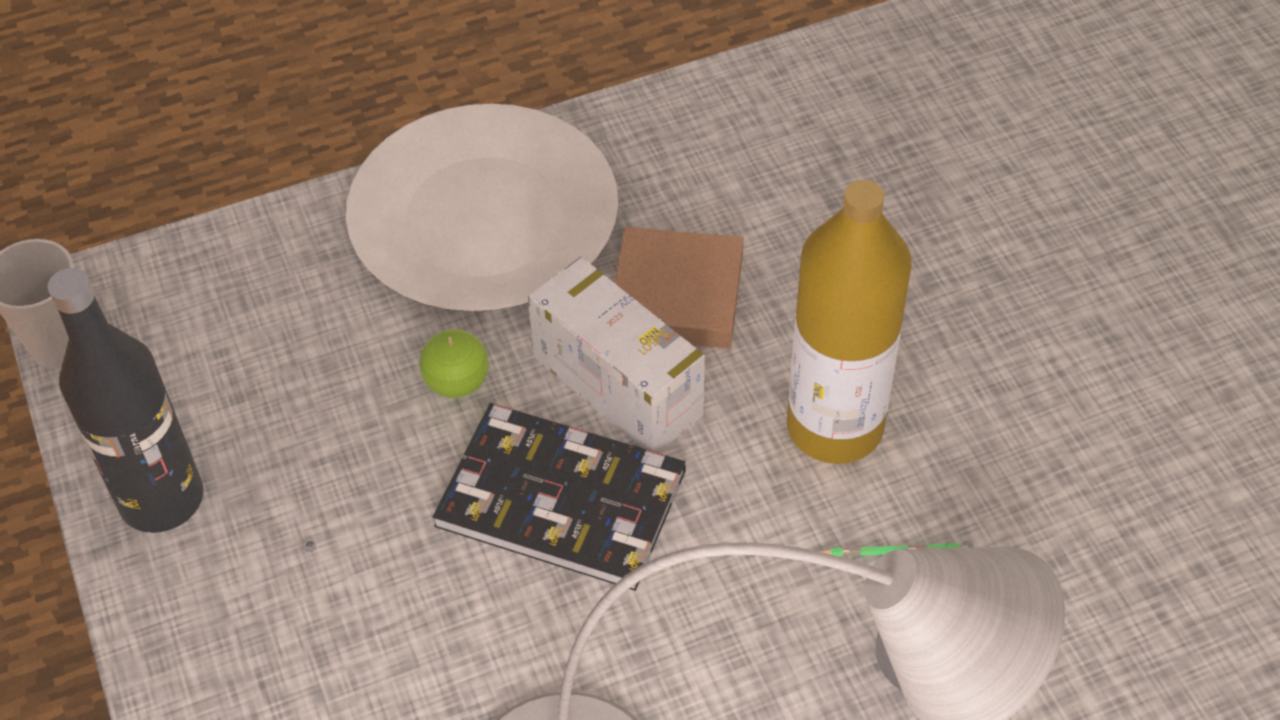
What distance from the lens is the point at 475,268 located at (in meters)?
1.744

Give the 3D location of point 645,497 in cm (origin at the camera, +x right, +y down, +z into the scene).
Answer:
(0.5, 11.9, 157.7)

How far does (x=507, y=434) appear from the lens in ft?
5.306

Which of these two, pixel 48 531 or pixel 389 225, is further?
pixel 48 531

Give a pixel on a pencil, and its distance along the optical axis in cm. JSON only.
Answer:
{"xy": [882, 549], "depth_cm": 155.3}

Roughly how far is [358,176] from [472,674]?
1.789 ft

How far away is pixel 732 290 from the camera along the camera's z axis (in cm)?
169.4

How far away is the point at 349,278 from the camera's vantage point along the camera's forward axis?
1745 mm

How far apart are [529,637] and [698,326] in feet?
1.102

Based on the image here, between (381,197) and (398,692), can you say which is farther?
(381,197)

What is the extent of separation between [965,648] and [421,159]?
914mm

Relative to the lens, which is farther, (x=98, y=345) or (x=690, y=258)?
(x=690, y=258)

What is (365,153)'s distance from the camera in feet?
8.877

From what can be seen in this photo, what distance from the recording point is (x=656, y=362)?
1566 millimetres

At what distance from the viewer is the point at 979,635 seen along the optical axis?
3.593ft

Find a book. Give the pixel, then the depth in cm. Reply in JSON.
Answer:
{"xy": [560, 494], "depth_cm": 158.0}

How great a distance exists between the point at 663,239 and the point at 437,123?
27.8 centimetres

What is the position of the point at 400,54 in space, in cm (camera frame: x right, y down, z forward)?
(-37.1, -47.4, 282.6)

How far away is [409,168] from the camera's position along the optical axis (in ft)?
5.948
